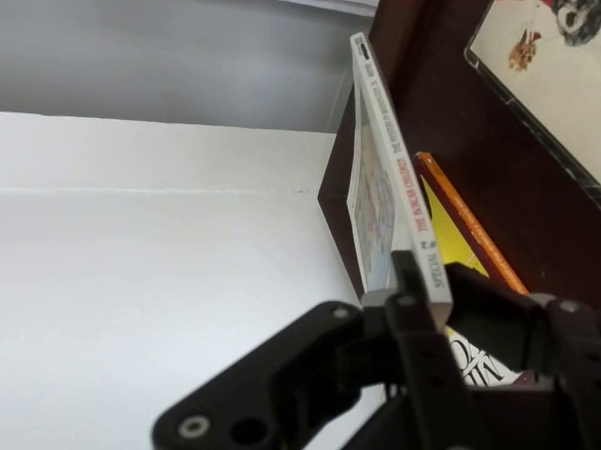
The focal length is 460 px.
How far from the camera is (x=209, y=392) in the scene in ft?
0.304

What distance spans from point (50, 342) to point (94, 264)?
7.8cm

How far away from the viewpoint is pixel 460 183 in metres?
0.311

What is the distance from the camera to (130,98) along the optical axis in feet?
4.757

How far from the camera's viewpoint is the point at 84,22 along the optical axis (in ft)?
4.149

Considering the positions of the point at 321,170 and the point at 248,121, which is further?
the point at 248,121

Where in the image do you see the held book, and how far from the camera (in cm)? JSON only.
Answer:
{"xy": [399, 181], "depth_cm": 16.9}

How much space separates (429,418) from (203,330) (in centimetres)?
32.9

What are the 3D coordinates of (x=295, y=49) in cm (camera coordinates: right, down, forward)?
(-1.4, -56.0, 147.6)

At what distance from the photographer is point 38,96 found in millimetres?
1376

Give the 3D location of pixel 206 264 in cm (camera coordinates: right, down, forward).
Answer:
(-8.7, 3.7, 43.8)

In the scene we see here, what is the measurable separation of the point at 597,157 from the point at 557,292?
76mm

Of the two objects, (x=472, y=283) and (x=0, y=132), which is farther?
(x=0, y=132)

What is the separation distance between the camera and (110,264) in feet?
1.365

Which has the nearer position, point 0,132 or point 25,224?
point 25,224

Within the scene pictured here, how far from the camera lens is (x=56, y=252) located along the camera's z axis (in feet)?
1.361

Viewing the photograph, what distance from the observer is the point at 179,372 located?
352mm

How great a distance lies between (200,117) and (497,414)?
5.161ft
